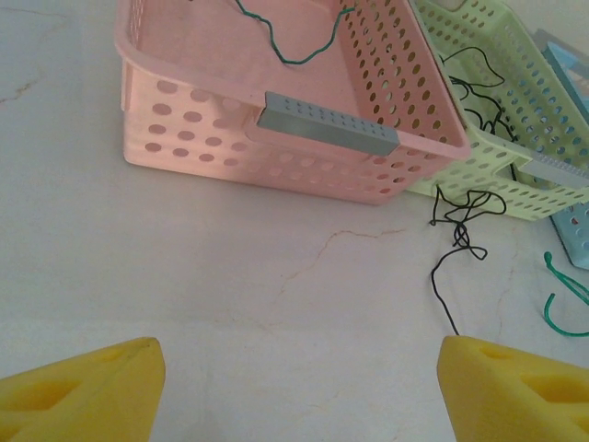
(1) The pink basket located at x=187, y=133 stays put; to reach it, must the pale green basket located at x=550, y=129 move farther from the camera or closer to it?
1: closer
2: farther
Solution: 1: closer
(2) Judging by the photo, are the gripper fingertips left of the pink basket located at x=187, y=133 or right of it?
1: left
2: right
Solution: 2: right
(3) quick check: the pale green basket located at x=550, y=129 to the left of gripper?
1: No
2: Yes
Solution: 1: No
(4) Should the gripper move down or up in the image if it needs to back off from the pink basket located at x=187, y=133?
1: down
2: up
Solution: 1: down
